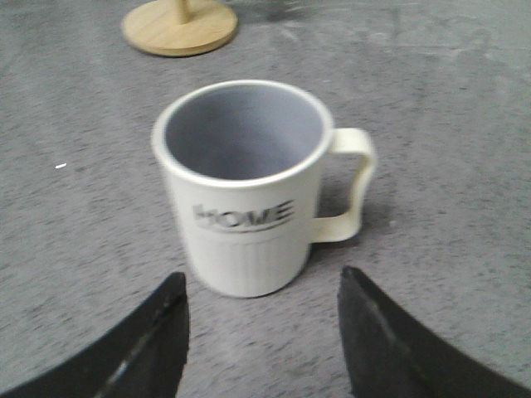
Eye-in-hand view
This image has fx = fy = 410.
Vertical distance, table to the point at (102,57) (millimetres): 0
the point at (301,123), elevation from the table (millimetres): 82
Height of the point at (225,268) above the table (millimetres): 30
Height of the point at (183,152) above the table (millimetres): 77
